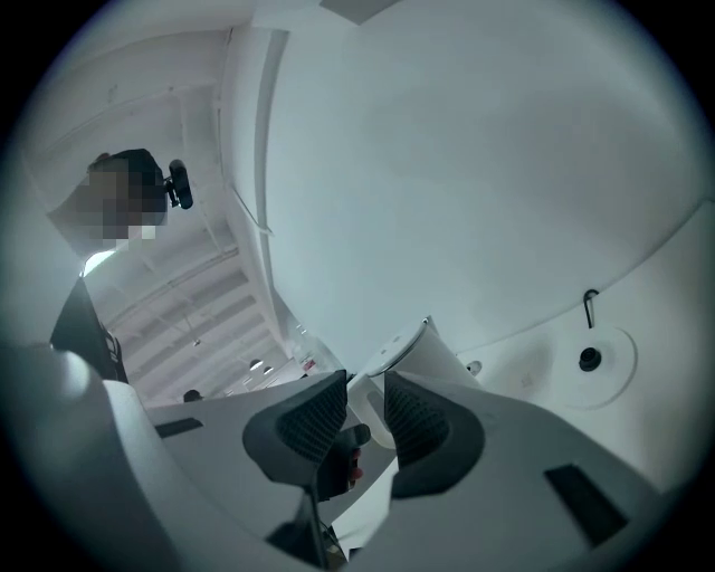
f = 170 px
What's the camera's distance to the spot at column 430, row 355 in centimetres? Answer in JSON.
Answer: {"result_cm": 21.2}
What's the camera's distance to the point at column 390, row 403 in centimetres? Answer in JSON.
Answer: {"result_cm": 9.3}
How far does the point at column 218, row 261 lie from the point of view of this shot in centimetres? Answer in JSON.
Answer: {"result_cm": 214.3}
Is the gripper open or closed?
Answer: Slightly open.
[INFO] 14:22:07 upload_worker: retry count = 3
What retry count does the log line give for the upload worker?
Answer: The log line gives a retry count of 3.
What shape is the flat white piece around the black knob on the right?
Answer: Round, like a disc.
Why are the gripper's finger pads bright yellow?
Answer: They aren't yellow; they're black.
